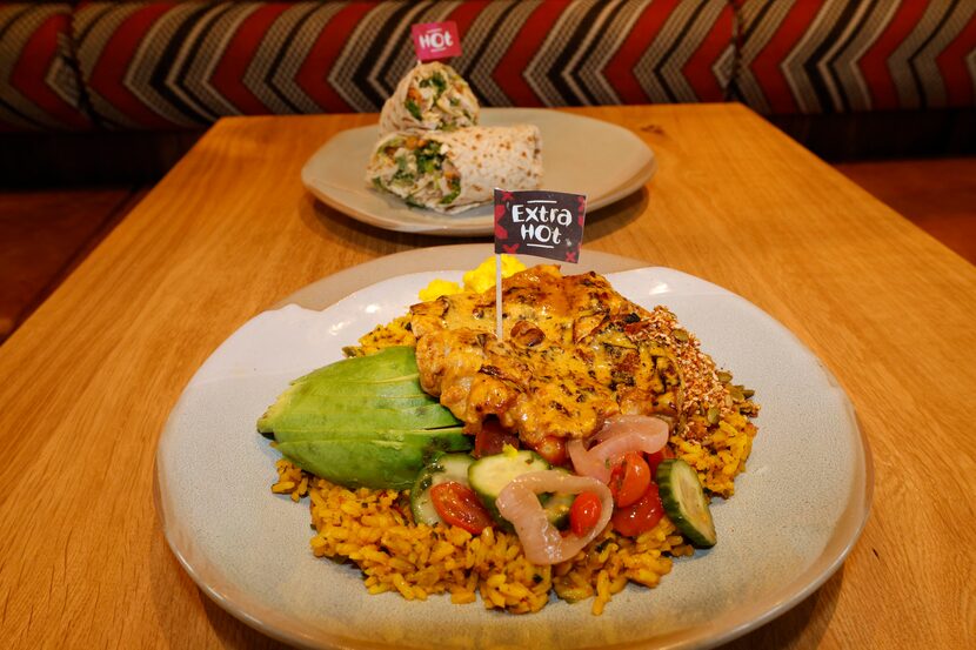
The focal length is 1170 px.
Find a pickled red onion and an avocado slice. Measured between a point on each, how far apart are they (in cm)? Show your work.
Pickled red onion: pixel (536, 520), depth ≈ 46.8 cm
Avocado slice: pixel (363, 422), depth ≈ 50.8 cm
Gap across the image ≈ 8.2 cm
Depth gap = 50.8 − 46.8 = 4.0 cm
Distance = √(gap across the image² + depth gap²) = √(8.2² + 4.0²) = 9.1 cm
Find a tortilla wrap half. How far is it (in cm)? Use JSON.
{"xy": [455, 165], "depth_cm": 76.2}
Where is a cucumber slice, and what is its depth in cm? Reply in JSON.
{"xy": [503, 475], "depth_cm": 48.2}
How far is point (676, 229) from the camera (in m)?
0.767
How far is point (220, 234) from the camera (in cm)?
78.2
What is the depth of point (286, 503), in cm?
49.9
